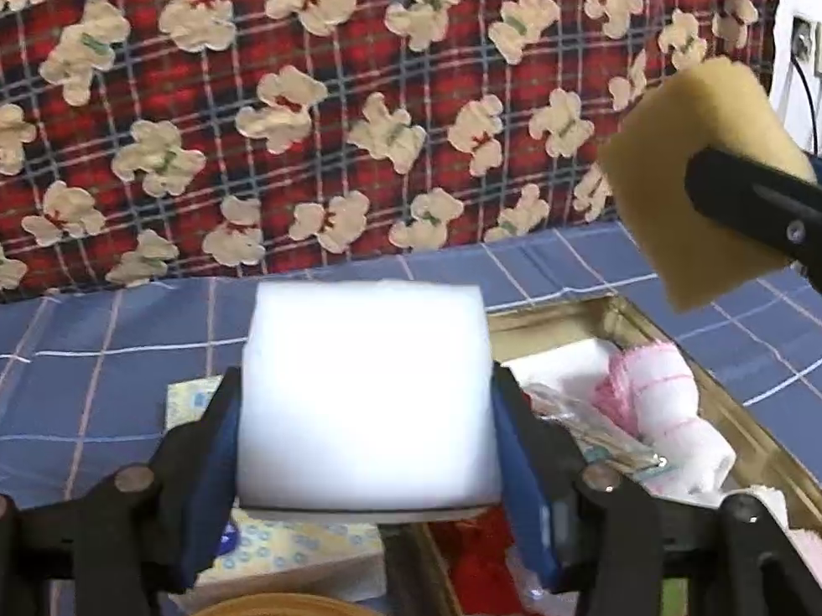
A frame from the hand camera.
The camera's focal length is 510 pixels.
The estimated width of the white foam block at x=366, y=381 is 5.3 cm.
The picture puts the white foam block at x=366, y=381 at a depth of 10.6 cm.
